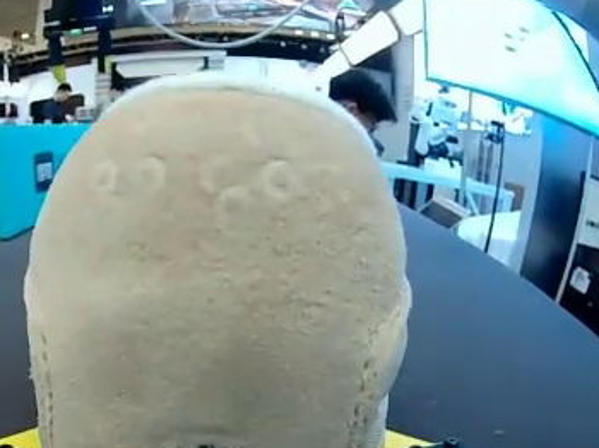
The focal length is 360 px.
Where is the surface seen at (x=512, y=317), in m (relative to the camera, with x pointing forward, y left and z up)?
(0.287, -0.203, -0.073)

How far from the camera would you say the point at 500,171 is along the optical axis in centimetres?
167.2

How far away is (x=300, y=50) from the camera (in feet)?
22.827

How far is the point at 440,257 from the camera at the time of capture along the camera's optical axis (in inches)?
17.32

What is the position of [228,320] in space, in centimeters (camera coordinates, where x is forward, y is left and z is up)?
(4.9, 1.0, -1.4)

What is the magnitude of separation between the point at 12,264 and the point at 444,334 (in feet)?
1.239

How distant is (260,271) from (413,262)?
37.4cm

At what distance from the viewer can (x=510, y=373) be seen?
197mm

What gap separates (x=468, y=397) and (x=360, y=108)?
117.4cm

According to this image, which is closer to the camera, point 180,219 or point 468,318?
point 180,219

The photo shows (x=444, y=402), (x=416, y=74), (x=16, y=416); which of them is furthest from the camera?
(x=416, y=74)

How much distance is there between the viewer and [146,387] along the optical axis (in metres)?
0.045

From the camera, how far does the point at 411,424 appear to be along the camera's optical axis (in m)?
0.146

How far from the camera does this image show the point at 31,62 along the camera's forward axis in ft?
18.922

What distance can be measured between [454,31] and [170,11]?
6210 mm

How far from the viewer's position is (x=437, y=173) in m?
2.270

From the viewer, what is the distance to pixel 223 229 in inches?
2.01

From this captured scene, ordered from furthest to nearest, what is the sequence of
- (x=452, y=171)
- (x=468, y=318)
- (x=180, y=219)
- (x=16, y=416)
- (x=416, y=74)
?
(x=416, y=74) > (x=452, y=171) > (x=468, y=318) > (x=16, y=416) > (x=180, y=219)

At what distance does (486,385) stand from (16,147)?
0.513 metres

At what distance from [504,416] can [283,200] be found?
0.613 ft

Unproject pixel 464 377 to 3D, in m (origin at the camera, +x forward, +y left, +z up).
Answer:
(0.190, -0.105, -0.085)

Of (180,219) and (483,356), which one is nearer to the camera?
(180,219)
